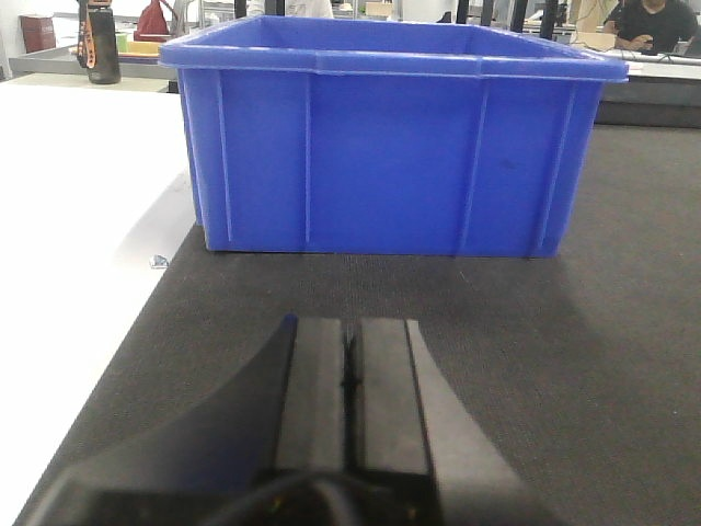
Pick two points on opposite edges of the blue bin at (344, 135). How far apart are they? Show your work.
Physical size ~ 32.4 cm
Opposite edges: (186, 132), (588, 140)
Apparent size = sqrt((588 - 186)**2 + (140 - 132)**2) = 402 px
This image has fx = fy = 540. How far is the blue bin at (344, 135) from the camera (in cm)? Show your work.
Distance from the camera = focal length * physical size / apparent size = 540 * 32.4 / 402 = 43.5 cm
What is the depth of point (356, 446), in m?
0.075
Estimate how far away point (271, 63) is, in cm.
39.7
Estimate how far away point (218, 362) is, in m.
0.338
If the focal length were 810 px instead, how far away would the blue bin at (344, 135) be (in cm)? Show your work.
Distance from the camera = focal length * physical size / apparent size = 810 * 32.4 / 402 = 65.3 cm
